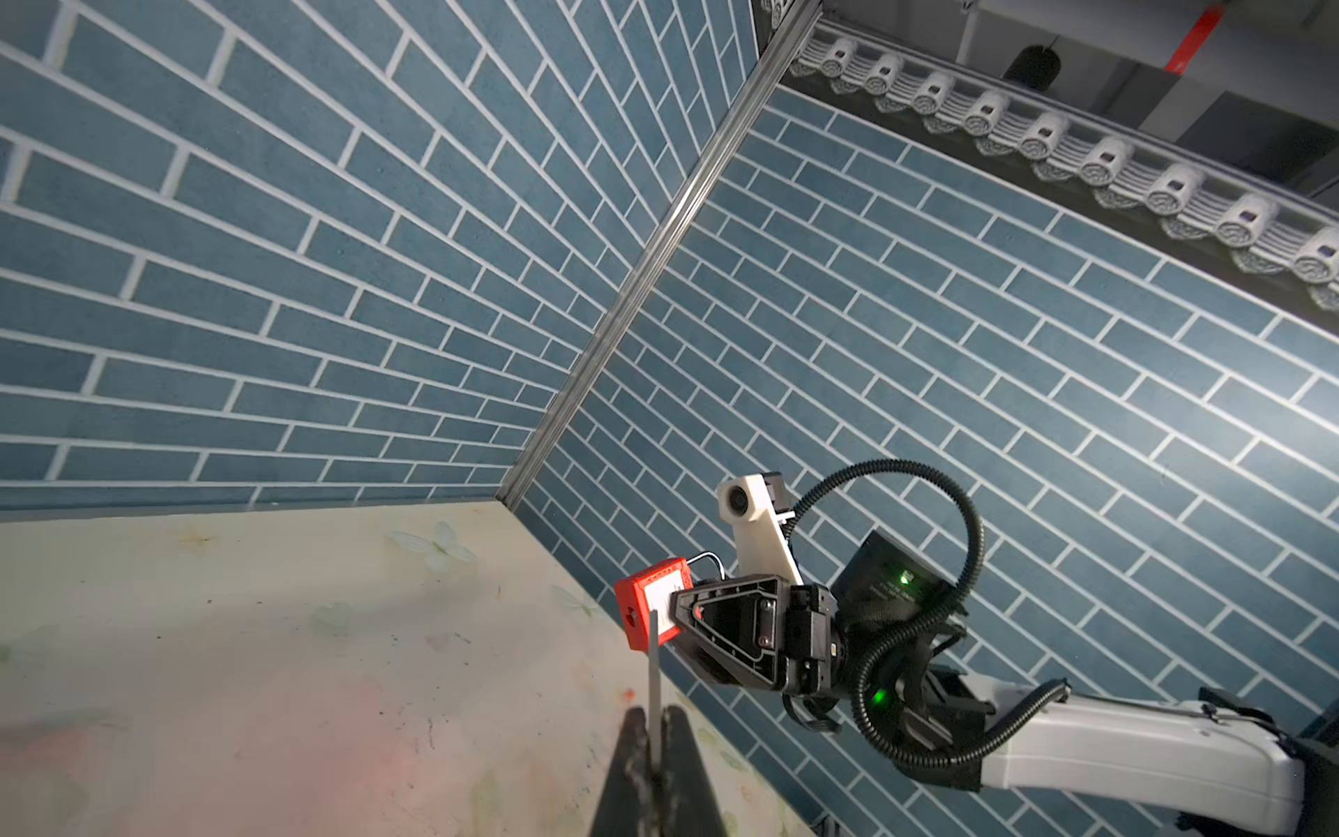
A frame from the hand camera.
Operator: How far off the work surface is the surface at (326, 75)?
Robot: Approximately 389 millimeters.
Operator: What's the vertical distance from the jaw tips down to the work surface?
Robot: Approximately 321 millimeters.
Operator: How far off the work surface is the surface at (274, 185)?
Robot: Approximately 298 millimeters.
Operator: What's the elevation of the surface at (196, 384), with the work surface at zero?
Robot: Approximately 115 millimeters.
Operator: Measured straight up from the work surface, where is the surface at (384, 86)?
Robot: Approximately 411 millimeters.
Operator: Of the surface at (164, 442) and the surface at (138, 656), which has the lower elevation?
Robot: The surface at (138, 656).
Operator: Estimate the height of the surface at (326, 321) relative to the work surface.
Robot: Approximately 205 millimeters.
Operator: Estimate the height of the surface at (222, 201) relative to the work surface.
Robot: Approximately 270 millimeters.
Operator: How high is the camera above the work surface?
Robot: Approximately 379 millimeters.
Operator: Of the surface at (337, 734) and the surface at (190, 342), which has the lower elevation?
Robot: The surface at (337, 734).
